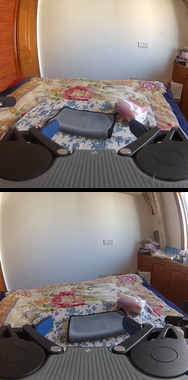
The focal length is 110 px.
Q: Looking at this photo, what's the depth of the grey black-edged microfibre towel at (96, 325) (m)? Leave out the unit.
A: 0.47
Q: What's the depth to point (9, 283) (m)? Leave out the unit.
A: 1.51
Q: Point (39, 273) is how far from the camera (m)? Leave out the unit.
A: 1.61
